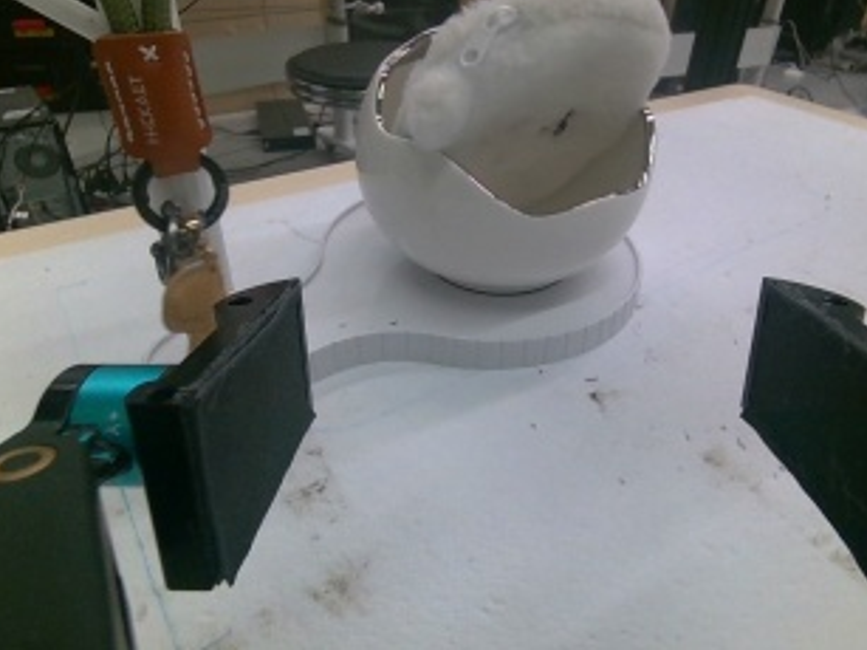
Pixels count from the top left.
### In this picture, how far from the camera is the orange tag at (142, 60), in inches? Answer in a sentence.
Seen from the camera, the orange tag at (142, 60) lies at a depth of 6.7 inches.

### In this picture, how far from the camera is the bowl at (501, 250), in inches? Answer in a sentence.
Seen from the camera, the bowl at (501, 250) lies at a depth of 9.8 inches.

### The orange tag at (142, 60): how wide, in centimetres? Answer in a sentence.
The real width of the orange tag at (142, 60) is roughly 2.5 centimetres.

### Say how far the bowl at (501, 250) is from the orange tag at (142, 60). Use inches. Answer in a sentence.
Taking depth into account, the bowl at (501, 250) and the orange tag at (142, 60) are 5.4 inches apart.

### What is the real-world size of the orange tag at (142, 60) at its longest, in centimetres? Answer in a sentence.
The longest visible dimension of the orange tag at (142, 60) is 4.1 centimetres.

